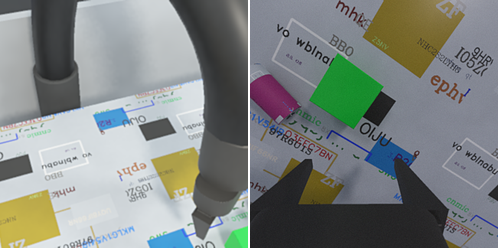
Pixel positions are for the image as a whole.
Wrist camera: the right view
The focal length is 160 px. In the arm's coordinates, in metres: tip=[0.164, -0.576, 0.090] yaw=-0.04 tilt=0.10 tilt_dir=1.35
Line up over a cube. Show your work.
Cube: pixel (345, 91)
Going straight down, the gripper lands at: (355, 138)
Gap right in the image ≈ -0.007 m
Gap up in the image ≈ 0.065 m
Image right, in the arm's axes = (cos(yaw), sin(yaw)) = (cos(-0.04), sin(-0.04)) = (0.999, -0.040)
Image up, in the arm's axes = (-sin(yaw), cos(yaw)) = (0.040, 0.999)
Move = gap right * image right + gap up * image up = -0.007 * (0.999, -0.040) + 0.065 * (0.040, 0.999) = (-0.004, 0.065) m
New position = tip + move = (0.164, -0.576) + (-0.004, 0.065) = (0.160, -0.511) m
Distance to move = sqrt((-0.004)^2 + 0.065^2) = 0.065 m
Lined up before the move (within 0.02 m)? 0.065 >= 0.02, so no
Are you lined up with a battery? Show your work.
Battery: pixel (267, 93)
Going straight down, the gripper lands at: (355, 138)
Gap right in the image ≈ -0.089 m
Gap up in the image ≈ 0.064 m
Image right, in the arm's axes = (cos(yaw), sin(yaw)) = (cos(-0.04), sin(-0.04)) = (0.999, -0.040)
Image up, in the arm's axes = (-sin(yaw), cos(yaw)) = (0.040, 0.999)
Move = gap right * image right + gap up * image up = -0.089 * (0.999, -0.040) + 0.064 * (0.040, 0.999) = (-0.086, 0.067) m
New position = tip + move = (0.164, -0.576) + (-0.086, 0.067) = (0.078, -0.509) m
Distance to move = sqrt((-0.086)^2 + 0.067^2) = 0.109 m
Lined up (within 0.02 m)? 0.109 >= 0.02, so no
